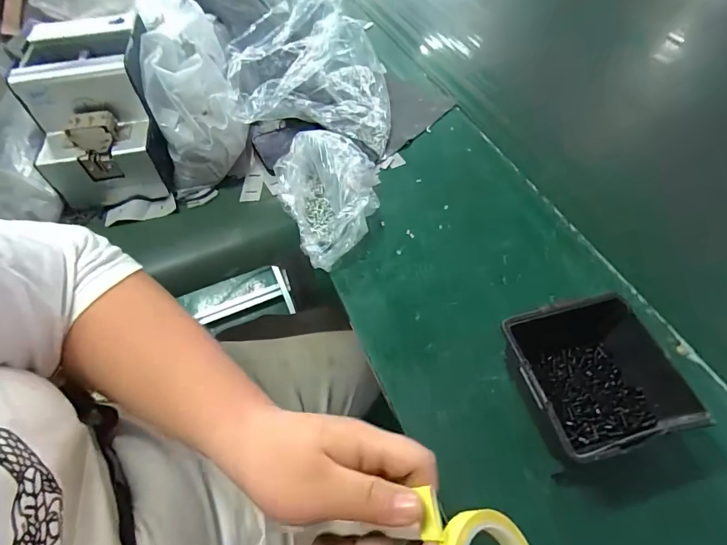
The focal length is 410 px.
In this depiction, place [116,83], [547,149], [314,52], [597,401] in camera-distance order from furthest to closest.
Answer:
[547,149], [314,52], [116,83], [597,401]

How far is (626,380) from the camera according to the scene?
0.384 m

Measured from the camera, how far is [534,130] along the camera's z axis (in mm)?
1959

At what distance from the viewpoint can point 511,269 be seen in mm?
459

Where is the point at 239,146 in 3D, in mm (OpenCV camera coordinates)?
(-158, -159, 511)

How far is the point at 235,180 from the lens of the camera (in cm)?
53.1

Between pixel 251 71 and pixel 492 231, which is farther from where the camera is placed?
pixel 251 71

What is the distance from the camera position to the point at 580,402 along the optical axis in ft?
1.215

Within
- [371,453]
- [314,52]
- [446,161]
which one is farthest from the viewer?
[446,161]

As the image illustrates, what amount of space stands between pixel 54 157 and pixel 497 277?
51.4cm

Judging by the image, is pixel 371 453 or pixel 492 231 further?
pixel 492 231

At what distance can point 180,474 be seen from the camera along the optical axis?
1.079ft

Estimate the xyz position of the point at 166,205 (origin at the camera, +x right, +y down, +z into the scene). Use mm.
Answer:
(-248, -84, 503)

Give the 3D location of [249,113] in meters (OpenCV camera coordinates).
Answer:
(-0.140, -0.194, 0.495)

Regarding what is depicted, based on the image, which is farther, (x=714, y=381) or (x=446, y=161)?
(x=446, y=161)

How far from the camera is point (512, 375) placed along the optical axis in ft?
1.288

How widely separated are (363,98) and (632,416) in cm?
52.0

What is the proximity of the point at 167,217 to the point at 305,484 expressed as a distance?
39.5cm

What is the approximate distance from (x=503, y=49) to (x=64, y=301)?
1796mm

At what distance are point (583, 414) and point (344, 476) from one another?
246 mm

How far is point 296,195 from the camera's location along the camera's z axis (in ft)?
1.618

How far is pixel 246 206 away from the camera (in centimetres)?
50.6

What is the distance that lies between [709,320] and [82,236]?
2.936 feet
